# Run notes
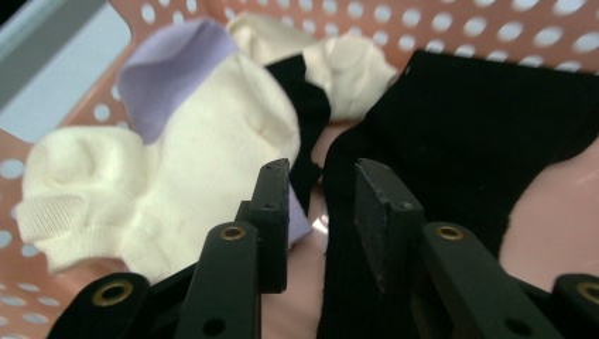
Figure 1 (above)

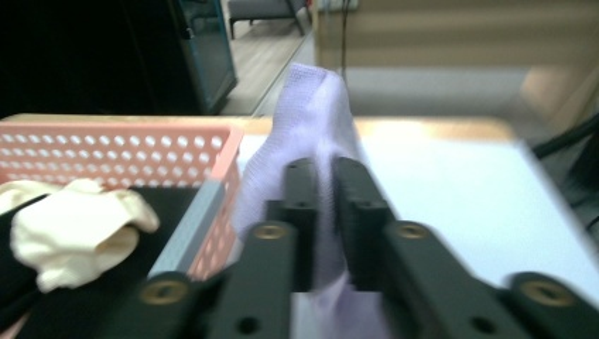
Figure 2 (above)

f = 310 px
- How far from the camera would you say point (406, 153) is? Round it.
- 0.32 meters.
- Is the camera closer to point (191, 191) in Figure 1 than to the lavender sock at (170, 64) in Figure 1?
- Yes.
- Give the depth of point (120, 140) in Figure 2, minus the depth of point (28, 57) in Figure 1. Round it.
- 0.13 meters.
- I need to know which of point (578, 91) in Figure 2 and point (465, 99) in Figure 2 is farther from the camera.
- Point (465, 99) in Figure 2.
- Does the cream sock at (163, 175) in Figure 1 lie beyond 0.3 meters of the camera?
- No.
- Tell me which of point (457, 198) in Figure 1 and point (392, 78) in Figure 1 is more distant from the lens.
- Point (392, 78) in Figure 1.
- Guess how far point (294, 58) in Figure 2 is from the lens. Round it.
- 2.53 meters.
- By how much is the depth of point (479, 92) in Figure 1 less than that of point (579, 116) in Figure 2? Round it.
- 1.17 meters.
